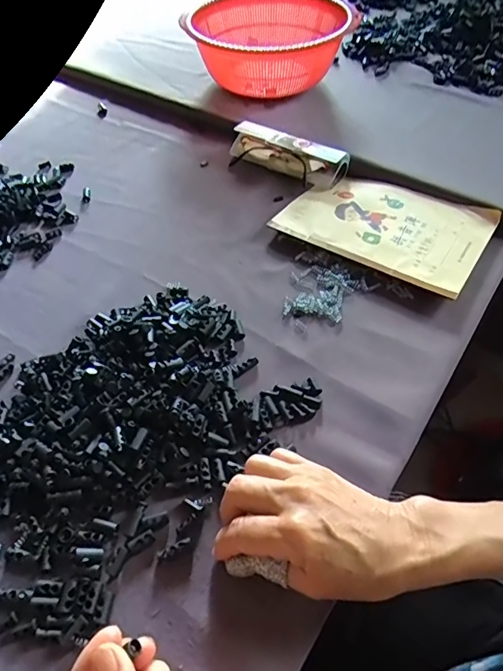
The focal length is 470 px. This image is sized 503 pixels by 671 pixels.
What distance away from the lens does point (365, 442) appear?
1.208 ft

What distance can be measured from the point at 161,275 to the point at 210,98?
377 mm

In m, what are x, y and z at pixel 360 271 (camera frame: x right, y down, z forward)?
(0.112, -0.066, 0.475)

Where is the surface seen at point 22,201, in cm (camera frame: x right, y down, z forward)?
(-27.7, -16.2, 55.6)

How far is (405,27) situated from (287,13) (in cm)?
23.3

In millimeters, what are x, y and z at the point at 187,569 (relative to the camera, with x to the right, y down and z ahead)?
(-43, 158, 314)

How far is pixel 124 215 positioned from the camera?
22.14 inches

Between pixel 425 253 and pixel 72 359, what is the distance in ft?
1.179

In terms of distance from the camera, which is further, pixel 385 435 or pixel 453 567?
pixel 385 435

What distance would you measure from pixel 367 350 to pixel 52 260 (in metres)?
0.351

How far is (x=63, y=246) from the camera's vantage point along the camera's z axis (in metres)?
0.525

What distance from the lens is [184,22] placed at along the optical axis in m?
0.661

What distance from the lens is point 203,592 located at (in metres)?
0.305

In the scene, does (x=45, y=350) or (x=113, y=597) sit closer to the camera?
(x=113, y=597)

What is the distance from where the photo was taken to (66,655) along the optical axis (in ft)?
0.937

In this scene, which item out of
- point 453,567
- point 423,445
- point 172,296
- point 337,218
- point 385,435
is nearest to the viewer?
point 453,567

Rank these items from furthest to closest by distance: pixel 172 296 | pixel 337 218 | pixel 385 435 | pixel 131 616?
pixel 337 218
pixel 172 296
pixel 385 435
pixel 131 616

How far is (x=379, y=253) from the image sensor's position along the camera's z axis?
47.9 cm

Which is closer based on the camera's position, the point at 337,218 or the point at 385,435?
the point at 385,435

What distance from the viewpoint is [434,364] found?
0.404m

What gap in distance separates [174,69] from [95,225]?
384 mm

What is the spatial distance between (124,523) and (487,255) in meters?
0.435

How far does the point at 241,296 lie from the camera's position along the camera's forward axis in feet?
1.540
